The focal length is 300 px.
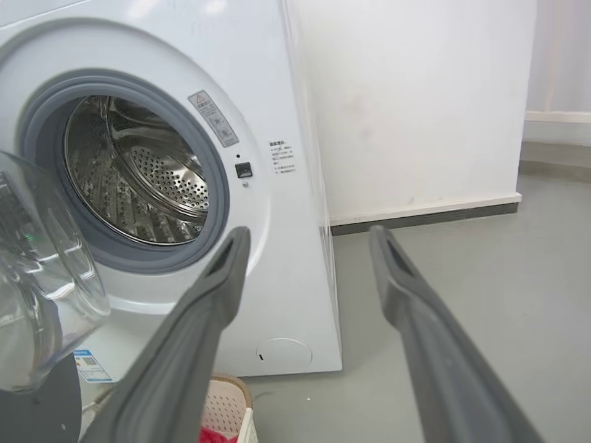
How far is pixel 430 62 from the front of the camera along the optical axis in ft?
2.853

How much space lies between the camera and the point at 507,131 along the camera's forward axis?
94.9 cm

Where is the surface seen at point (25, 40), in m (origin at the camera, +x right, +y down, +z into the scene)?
(-0.354, -0.237, 0.389)

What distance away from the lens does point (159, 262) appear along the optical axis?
555 mm

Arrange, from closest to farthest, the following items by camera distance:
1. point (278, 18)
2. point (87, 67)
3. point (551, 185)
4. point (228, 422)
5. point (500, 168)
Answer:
point (278, 18) → point (87, 67) → point (228, 422) → point (500, 168) → point (551, 185)

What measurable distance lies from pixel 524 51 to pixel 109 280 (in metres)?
1.207

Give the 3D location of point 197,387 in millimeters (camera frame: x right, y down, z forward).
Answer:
(-22, 37, 69)

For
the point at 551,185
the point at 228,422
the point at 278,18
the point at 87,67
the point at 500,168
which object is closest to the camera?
the point at 278,18

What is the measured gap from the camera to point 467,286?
0.816 meters

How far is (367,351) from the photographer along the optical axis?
0.702m

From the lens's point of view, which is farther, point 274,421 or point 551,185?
point 551,185

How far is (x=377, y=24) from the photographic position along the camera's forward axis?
838 mm

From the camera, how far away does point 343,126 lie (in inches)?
38.40

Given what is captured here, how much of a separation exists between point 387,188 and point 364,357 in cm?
58.6

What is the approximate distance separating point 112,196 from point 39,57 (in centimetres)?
44.0

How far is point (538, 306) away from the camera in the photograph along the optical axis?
0.708m

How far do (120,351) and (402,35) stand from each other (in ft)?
3.510

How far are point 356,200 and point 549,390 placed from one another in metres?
0.724

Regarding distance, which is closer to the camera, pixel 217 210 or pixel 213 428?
pixel 217 210

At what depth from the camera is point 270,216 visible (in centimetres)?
46.8

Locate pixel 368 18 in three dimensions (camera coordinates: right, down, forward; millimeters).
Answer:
(202, -568, 833)

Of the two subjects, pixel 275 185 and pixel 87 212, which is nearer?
pixel 275 185

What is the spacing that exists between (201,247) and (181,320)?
18.64 inches
